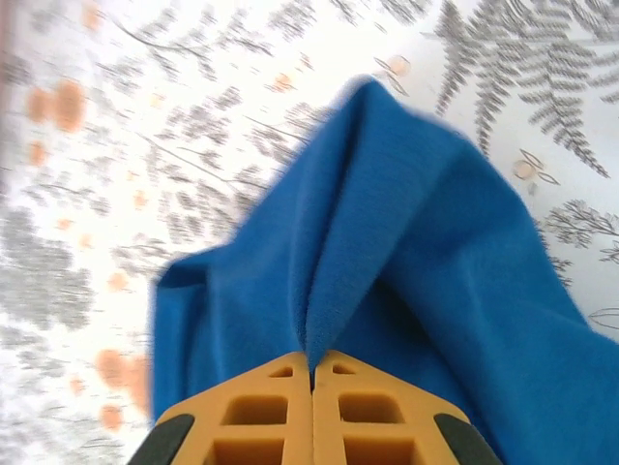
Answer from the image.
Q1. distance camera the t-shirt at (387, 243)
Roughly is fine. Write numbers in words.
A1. Eleven centimetres.

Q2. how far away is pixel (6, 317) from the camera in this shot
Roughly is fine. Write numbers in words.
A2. Thirty-five centimetres.

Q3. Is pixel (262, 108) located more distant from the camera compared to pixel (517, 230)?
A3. Yes.

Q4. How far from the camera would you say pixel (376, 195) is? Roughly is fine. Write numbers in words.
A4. Eleven centimetres.

